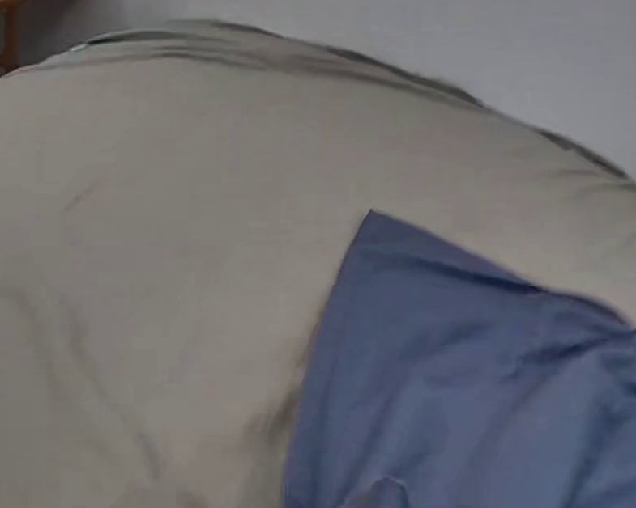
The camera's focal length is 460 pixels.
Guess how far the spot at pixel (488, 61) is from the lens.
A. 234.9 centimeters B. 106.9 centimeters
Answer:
B
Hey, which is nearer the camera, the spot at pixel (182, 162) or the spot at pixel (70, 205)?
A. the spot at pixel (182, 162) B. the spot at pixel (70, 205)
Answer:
B
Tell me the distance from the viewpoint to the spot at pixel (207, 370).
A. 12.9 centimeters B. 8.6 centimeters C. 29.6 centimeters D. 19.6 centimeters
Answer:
C
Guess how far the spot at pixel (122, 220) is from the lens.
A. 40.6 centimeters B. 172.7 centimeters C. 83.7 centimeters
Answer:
A
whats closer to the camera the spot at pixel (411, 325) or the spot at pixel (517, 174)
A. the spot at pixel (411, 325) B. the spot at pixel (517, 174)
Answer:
A
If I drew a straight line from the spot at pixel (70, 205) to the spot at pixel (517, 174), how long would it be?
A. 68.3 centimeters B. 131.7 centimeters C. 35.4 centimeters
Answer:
A
